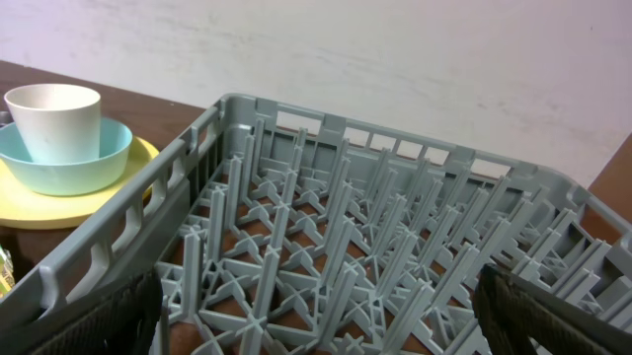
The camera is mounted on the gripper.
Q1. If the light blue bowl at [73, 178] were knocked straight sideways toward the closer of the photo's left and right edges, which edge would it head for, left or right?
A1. left

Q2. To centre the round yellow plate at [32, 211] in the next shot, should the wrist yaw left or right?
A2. left

